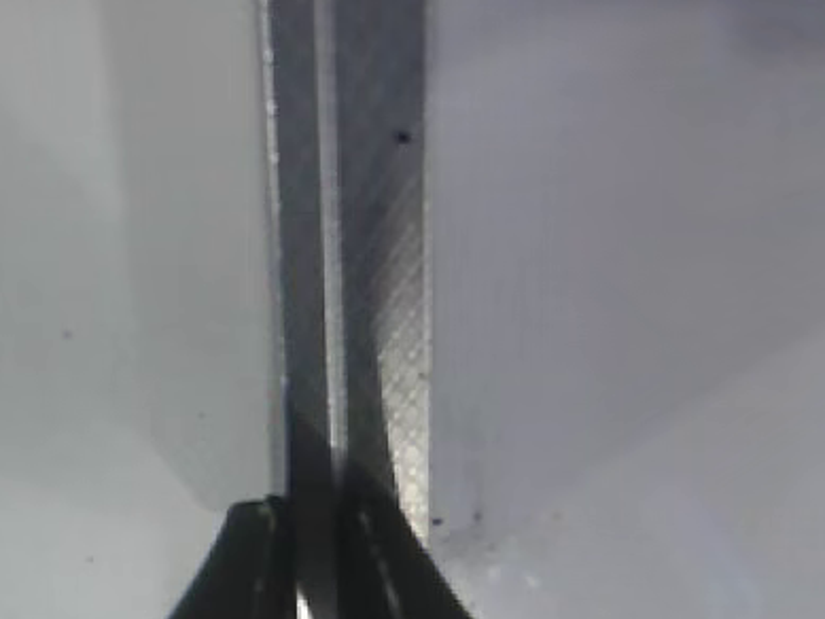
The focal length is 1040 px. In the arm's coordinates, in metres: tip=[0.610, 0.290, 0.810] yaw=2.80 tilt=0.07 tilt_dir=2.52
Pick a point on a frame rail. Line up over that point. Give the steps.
Frame rail: pixel (348, 213)
Spot straight below the gripper: (306, 503)
Offset right in the picture: about 0.004 m
Offset up in the picture: about 0.040 m
Picture right, in the arm's axes = (cos(yaw), sin(yaw)) = (cos(2.80), sin(2.80)) = (-0.942, 0.335)
Picture up, in the arm's axes = (-sin(yaw), cos(yaw)) = (-0.335, -0.942)
Move = offset right * picture right + offset up * picture up = 0.004 * (-0.942, 0.335) + 0.040 * (-0.335, -0.942) = (-0.017, -0.036) m
Goal = tip + move = (0.610, 0.290) + (-0.017, -0.036) = (0.593, 0.254) m
Length of the move = sqrt((-0.017)^2 + (-0.036)^2) = 0.040 m
Lined up before moving (within 0.02 m)? 0.040 >= 0.02, so no
